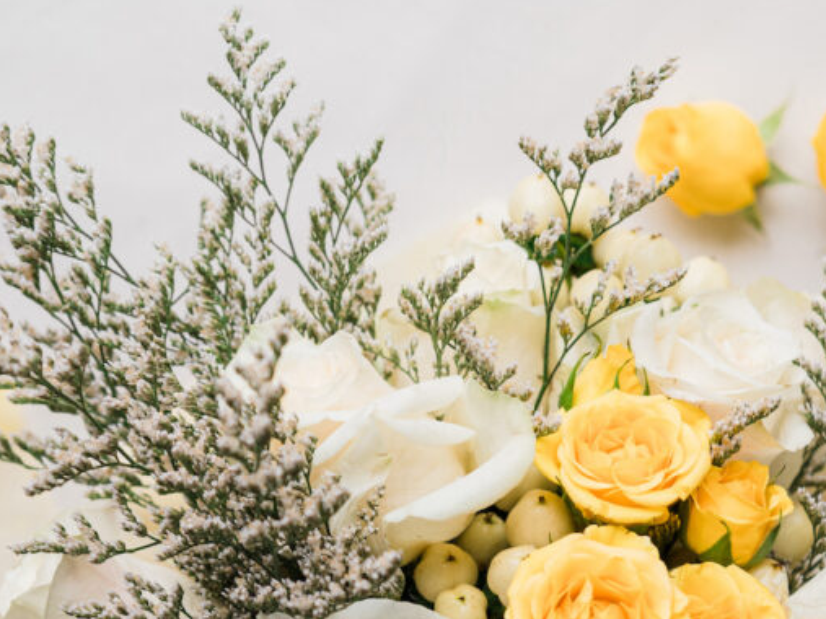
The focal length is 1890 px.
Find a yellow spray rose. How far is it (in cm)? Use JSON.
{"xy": [593, 616], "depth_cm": 42.1}
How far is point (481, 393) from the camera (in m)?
0.452
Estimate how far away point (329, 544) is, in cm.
43.2
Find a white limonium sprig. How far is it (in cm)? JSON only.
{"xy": [588, 227], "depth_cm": 50.6}
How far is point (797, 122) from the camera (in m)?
0.720
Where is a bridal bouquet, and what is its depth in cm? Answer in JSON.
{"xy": [474, 517], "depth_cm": 46.3}
